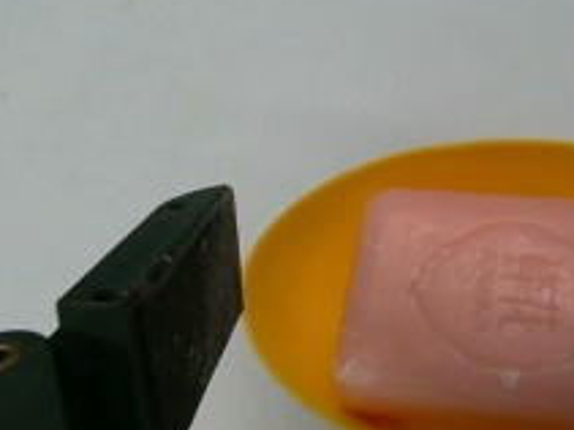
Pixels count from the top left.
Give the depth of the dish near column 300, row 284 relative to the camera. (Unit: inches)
Maybe 5.9 in.
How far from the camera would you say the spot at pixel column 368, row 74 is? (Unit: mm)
The spot at pixel column 368, row 74 sits about 232 mm away.
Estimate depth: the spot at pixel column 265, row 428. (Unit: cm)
Close to 18.5 cm.
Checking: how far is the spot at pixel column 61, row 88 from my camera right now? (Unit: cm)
I'd estimate 28.8 cm.
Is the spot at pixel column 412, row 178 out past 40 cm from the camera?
No.
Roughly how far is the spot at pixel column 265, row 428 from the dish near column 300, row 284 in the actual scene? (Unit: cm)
Straight line: 5.9 cm.
